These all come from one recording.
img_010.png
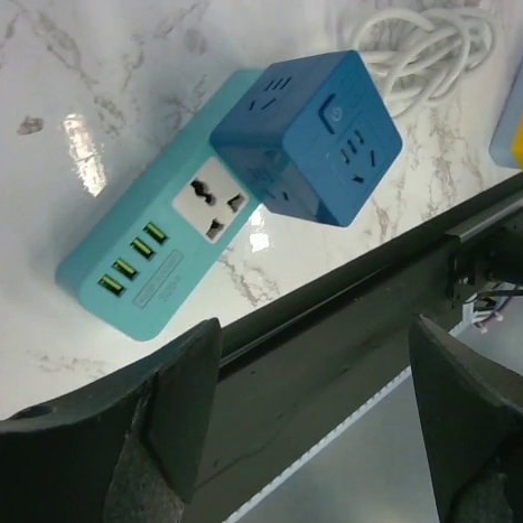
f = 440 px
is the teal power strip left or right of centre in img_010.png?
left
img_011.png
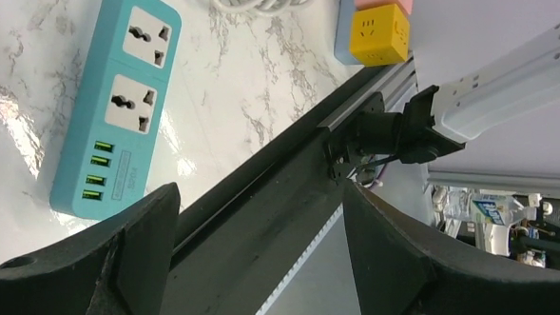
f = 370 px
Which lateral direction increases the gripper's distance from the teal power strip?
right
